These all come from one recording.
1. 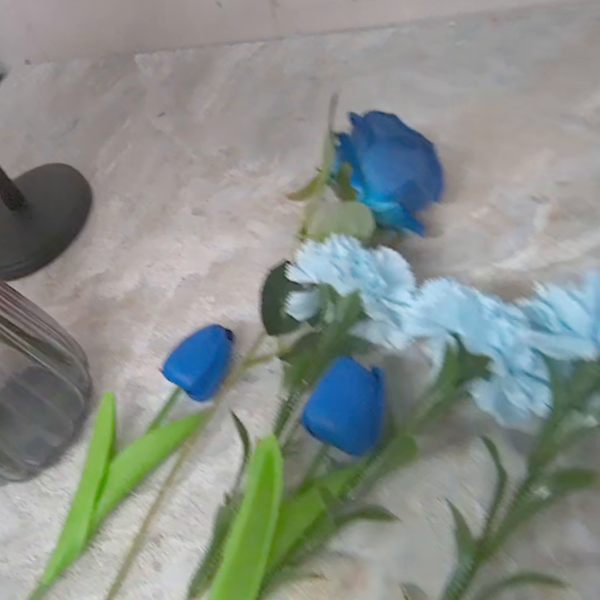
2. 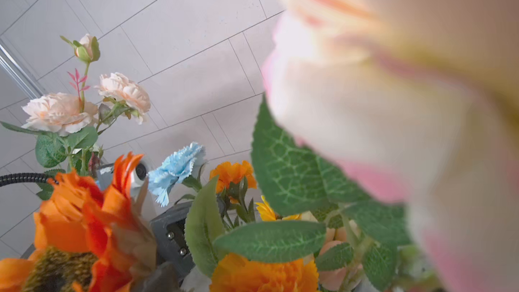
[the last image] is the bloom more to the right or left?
left

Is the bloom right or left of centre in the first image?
right

